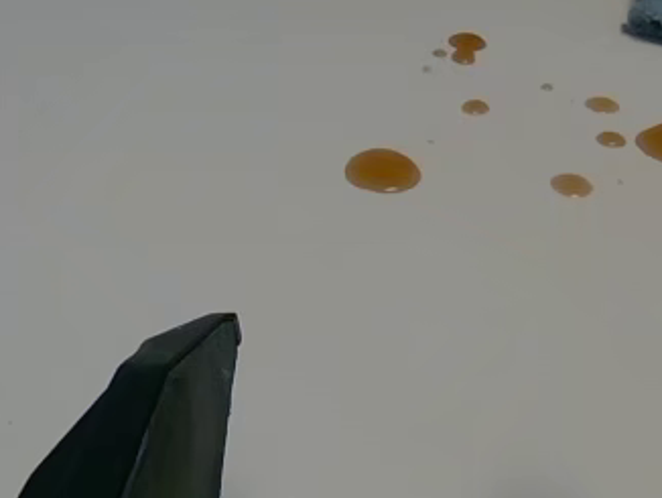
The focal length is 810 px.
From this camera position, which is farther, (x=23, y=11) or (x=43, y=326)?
(x=23, y=11)

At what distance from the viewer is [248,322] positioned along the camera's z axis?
223mm

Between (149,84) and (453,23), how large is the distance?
0.480 feet

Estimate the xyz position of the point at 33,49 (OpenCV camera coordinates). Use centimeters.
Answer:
(-12.2, -8.2, 35.3)

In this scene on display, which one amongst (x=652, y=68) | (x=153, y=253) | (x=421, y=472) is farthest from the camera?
(x=652, y=68)

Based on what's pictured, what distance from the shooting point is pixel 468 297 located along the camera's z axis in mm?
231

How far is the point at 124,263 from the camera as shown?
244 mm

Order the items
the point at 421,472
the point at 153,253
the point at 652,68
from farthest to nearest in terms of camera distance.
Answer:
1. the point at 652,68
2. the point at 153,253
3. the point at 421,472

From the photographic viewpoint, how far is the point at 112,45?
0.358m

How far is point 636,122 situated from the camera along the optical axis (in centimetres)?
31.3

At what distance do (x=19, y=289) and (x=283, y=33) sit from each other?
18.8 cm

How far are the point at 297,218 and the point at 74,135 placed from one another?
0.094 metres

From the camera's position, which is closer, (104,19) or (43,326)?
(43,326)

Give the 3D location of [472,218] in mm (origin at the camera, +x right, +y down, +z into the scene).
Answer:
(47, -10, 263)

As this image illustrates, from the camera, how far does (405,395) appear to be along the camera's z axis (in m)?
0.202

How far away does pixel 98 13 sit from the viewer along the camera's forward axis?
15.15 inches

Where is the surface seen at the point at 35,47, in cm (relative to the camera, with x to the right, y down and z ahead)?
(-12.2, -8.3, 35.4)

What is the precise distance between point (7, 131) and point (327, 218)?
12.4cm

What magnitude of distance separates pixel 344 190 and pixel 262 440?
108 millimetres

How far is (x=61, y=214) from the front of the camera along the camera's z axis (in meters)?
0.262

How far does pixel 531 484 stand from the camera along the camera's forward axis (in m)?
0.180

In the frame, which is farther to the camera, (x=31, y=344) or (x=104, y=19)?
(x=104, y=19)

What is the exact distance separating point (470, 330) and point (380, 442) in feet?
0.154
